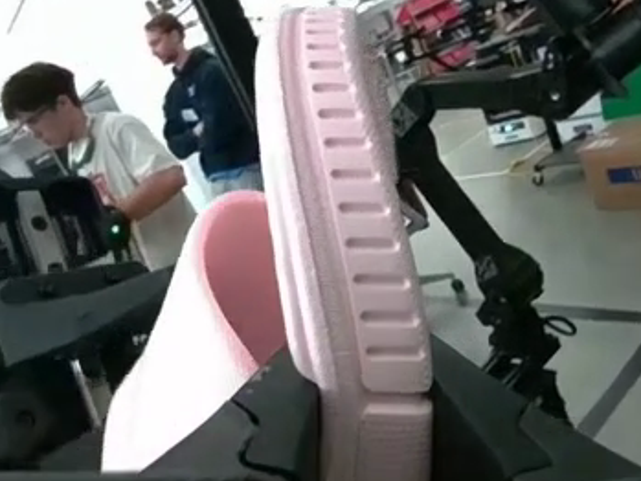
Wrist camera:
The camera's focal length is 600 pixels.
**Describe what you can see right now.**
A pale pink shoe is held up close between dark gripper fingers, with a black robot arm and two people in a bright workshop behind it.

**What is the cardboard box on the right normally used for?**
It is normally used for packing, storing or shipping things.

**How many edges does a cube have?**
A cube has 12 edges.

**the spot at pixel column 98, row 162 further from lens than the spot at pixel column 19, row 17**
No.

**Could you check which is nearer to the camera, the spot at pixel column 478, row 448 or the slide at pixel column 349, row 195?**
The spot at pixel column 478, row 448.

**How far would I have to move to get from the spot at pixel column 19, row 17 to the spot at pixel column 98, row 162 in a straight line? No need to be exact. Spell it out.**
Nine feet.

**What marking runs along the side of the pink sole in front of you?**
A row of short grooves

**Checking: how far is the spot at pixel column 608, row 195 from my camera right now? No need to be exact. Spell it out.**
Eleven feet.

